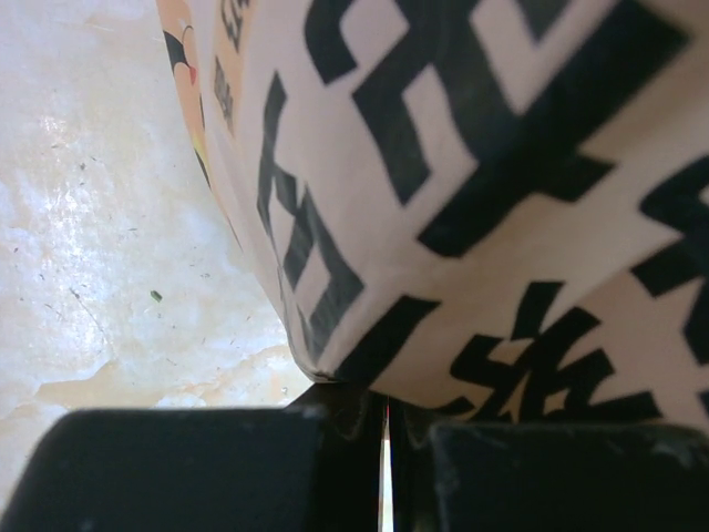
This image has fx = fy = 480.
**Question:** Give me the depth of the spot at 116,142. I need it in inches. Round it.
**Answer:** About 6 in from the camera.

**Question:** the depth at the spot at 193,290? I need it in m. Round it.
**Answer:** Maybe 0.18 m.

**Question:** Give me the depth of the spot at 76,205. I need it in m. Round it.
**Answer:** Around 0.16 m.

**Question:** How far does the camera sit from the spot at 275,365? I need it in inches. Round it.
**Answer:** Estimated at 8 in.

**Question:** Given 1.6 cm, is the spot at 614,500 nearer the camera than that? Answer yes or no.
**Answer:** No

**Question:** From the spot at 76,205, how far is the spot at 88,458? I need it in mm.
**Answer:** Close to 154 mm.

